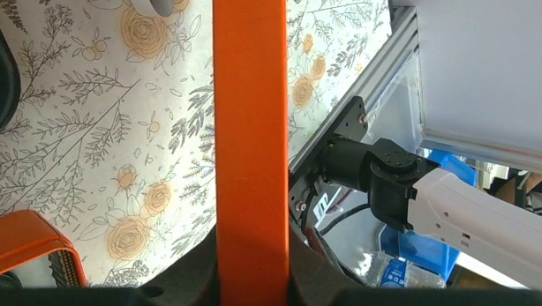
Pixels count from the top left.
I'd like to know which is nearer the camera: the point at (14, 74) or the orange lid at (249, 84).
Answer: The orange lid at (249, 84).
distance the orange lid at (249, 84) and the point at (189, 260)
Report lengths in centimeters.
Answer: 4.8 cm.
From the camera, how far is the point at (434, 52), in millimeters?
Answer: 688 mm.
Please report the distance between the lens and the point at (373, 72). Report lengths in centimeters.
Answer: 58.7 cm.
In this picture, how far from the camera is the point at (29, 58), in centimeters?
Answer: 23.5 cm.
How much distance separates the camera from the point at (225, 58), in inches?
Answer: 4.0 in.
